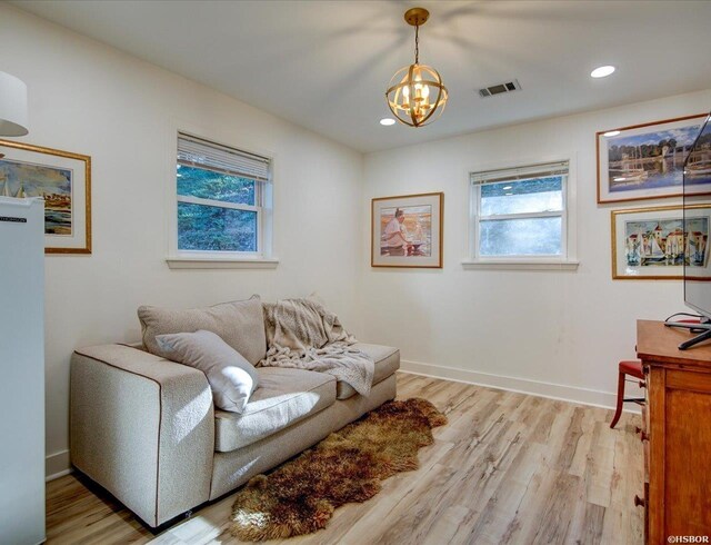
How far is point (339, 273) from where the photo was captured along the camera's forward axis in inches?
172

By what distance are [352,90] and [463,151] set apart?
1.53 meters

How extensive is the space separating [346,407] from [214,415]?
1.05 metres

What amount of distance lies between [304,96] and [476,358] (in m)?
2.97

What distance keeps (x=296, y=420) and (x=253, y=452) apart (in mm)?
293

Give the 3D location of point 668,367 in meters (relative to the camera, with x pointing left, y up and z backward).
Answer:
(-1.04, -0.32, -1.26)

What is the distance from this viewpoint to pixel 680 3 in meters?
1.96

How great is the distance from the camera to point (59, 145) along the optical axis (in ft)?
7.22

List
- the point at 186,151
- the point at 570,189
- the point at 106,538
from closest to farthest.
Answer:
the point at 106,538 < the point at 186,151 < the point at 570,189

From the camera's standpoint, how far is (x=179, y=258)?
2758mm

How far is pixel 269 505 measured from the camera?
72.4 inches

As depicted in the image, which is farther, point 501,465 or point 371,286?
point 371,286

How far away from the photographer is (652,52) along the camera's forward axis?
2.41 metres

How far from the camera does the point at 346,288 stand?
176 inches

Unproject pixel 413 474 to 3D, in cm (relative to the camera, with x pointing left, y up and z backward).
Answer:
(-34, -117, -219)

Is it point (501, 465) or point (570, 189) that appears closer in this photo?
point (501, 465)

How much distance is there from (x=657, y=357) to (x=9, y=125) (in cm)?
273

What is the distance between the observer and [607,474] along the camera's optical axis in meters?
2.20

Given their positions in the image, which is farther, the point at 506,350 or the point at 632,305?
the point at 506,350

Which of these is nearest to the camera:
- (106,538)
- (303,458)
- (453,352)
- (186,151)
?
(106,538)

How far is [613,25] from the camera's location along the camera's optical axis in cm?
214

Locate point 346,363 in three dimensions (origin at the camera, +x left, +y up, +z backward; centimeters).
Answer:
(7, -66, -275)

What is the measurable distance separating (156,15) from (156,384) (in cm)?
197
